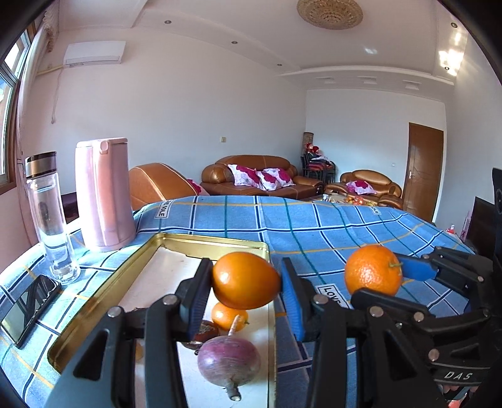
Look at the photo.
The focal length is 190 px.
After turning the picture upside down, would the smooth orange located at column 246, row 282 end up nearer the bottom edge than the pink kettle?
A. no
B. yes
A
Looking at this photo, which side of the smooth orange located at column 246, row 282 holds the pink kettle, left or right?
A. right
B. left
B
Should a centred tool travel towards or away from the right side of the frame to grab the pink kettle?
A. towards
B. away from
B
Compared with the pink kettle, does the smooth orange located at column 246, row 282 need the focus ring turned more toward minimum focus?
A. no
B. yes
B
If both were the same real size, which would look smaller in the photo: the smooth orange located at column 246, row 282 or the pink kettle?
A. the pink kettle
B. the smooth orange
A
